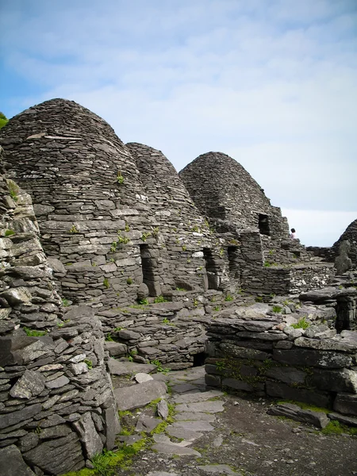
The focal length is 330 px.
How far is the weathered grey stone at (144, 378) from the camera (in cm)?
692.2
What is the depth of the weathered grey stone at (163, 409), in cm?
537.1
